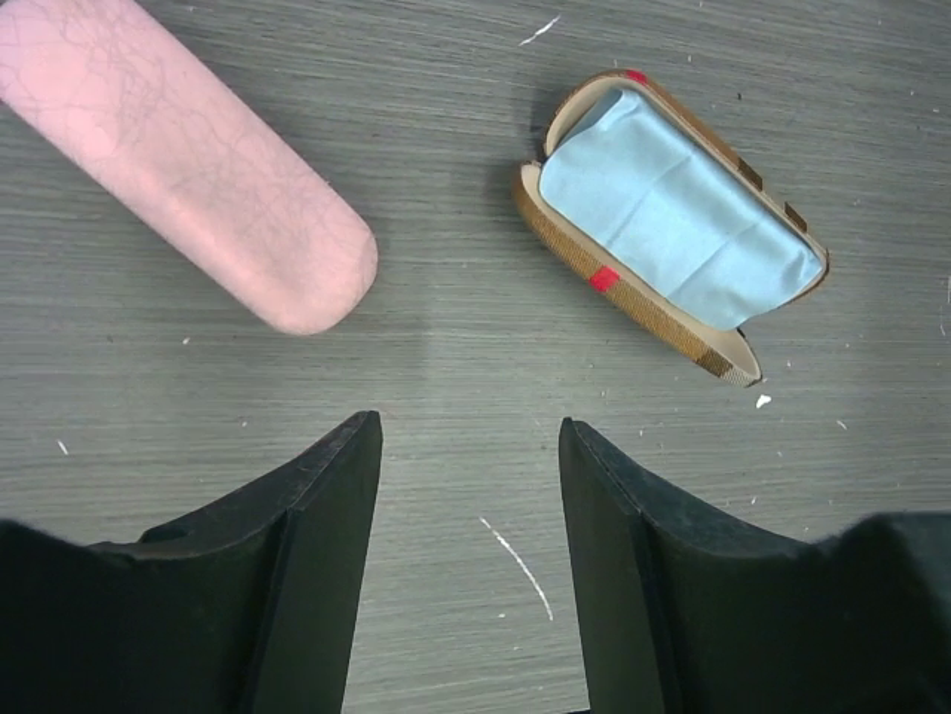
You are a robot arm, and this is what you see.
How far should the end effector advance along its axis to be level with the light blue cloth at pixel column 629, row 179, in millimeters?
Roughly 159 mm.
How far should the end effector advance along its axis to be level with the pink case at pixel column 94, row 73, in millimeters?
Roughly 126 mm.
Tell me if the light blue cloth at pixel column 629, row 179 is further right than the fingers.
Yes.
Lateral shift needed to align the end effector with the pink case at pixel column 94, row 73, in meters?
0.134 m to the left.
